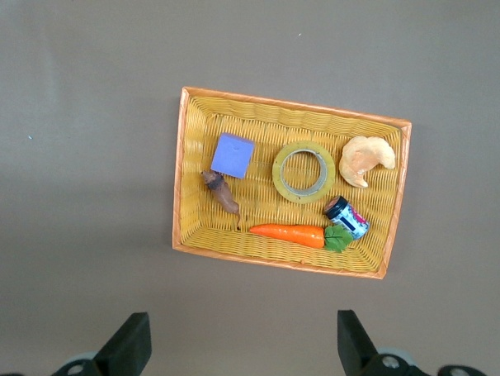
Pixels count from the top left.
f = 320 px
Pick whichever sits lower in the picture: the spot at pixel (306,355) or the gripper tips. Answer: The spot at pixel (306,355) is lower in the picture.
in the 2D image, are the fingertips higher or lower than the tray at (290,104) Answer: The fingertips are lower in the 2D image.
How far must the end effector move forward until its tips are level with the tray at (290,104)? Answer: The tray at (290,104): 38.3 centimeters.
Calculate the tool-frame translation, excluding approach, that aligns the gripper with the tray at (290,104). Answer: It's 5.4 centimeters right and 17.3 centimeters up in the gripper's frame.
